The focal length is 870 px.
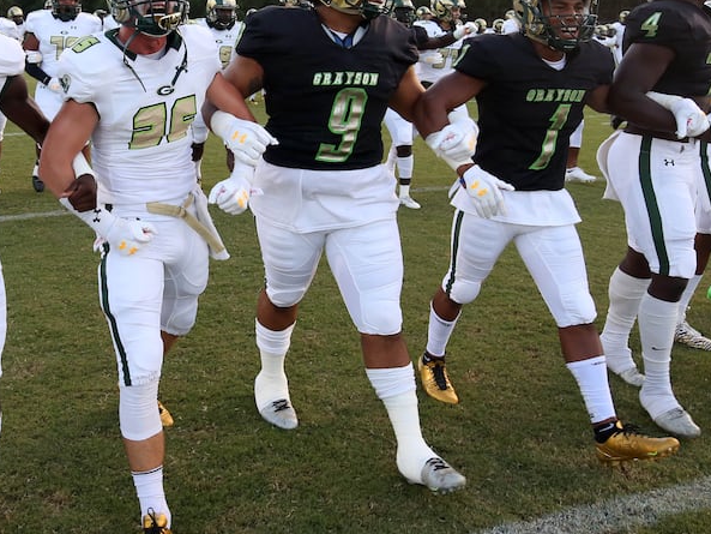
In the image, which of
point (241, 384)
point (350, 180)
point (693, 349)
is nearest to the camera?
point (350, 180)

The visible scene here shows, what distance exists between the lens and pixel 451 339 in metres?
6.25

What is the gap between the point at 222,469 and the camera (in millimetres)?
4399

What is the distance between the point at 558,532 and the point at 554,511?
6.3 inches

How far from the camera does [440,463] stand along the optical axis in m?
4.31

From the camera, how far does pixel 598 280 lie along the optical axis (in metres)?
8.07

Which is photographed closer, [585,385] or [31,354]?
[585,385]

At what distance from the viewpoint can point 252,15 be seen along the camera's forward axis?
12.7 feet

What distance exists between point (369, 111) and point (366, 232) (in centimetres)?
58

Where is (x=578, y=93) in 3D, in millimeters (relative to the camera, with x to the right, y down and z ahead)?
(1112, -908, 4629)

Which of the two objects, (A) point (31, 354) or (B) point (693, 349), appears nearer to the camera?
(A) point (31, 354)

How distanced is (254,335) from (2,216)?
4.29 meters

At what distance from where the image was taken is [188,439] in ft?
15.3

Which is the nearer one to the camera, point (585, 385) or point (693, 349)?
point (585, 385)

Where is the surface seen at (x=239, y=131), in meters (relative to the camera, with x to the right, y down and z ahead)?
(-0.50, -0.58, 3.67)

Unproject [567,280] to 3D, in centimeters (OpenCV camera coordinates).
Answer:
(100, 4, 456)

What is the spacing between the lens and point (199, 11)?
37259 millimetres

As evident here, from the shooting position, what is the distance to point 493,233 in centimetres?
476

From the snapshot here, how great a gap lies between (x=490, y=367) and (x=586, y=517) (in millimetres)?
1641

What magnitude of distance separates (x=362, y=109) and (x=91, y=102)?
4.19ft

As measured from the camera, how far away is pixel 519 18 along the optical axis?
4688mm

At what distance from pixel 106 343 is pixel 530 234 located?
9.50ft

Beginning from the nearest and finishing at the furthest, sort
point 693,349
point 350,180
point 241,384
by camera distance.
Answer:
point 350,180, point 241,384, point 693,349
